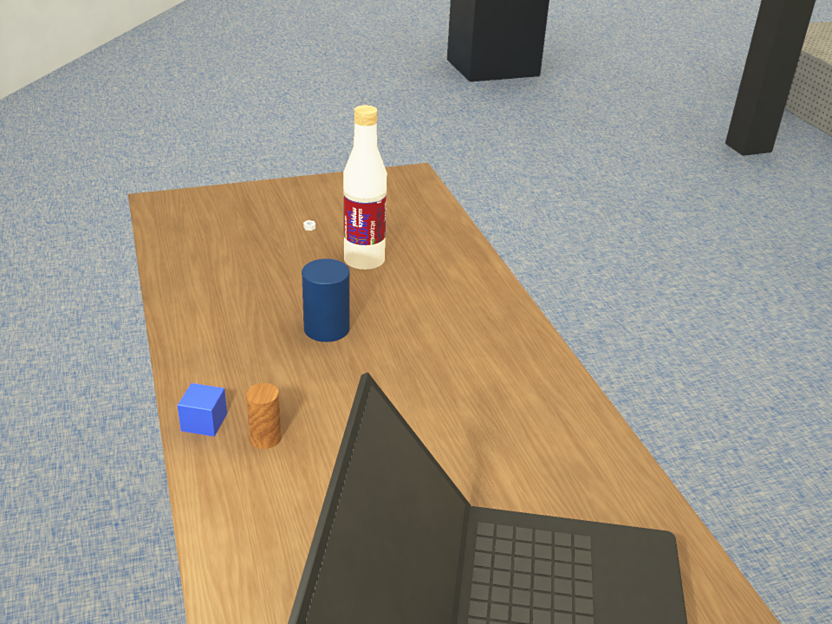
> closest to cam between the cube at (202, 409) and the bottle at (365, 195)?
the cube
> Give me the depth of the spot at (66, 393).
2.1 metres
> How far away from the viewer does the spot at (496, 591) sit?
0.8 metres
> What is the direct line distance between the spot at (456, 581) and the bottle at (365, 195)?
0.6 metres
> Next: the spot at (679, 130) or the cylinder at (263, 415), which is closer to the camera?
the cylinder at (263, 415)
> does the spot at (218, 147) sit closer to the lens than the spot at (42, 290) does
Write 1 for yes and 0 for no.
0
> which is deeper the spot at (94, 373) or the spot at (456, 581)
the spot at (94, 373)
